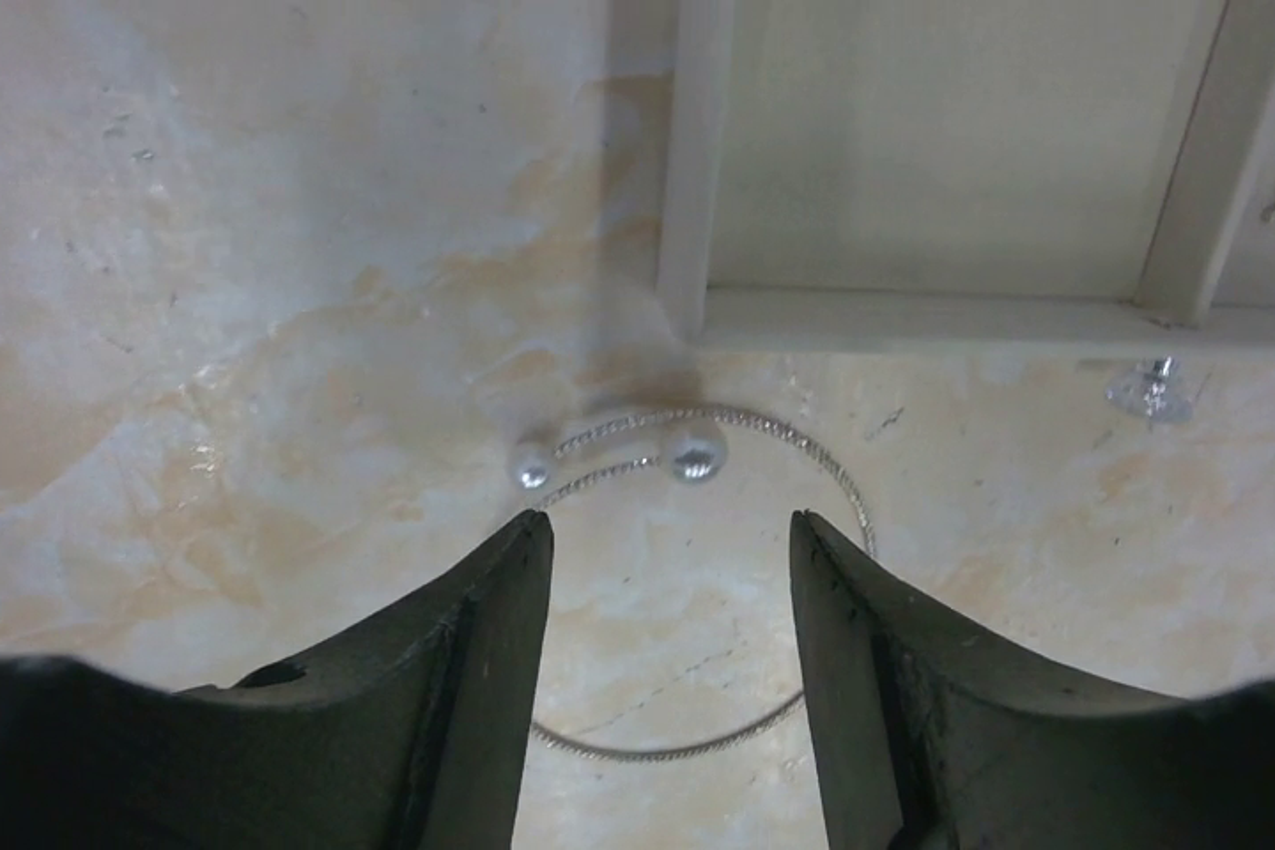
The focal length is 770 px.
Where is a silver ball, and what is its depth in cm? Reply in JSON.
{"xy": [693, 447], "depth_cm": 18.0}
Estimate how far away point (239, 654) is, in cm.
18.5
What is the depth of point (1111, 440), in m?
0.20
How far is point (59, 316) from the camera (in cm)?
14.5
